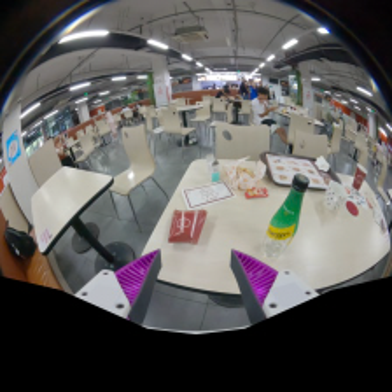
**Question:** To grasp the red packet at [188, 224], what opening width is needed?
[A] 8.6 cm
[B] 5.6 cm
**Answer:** [A] 8.6 cm

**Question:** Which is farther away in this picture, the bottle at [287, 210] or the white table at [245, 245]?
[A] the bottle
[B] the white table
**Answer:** [B] the white table

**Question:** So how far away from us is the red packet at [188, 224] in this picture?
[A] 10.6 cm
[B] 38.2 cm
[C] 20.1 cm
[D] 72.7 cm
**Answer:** [B] 38.2 cm

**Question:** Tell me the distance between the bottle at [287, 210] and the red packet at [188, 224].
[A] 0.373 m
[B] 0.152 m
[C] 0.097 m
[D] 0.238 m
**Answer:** [D] 0.238 m

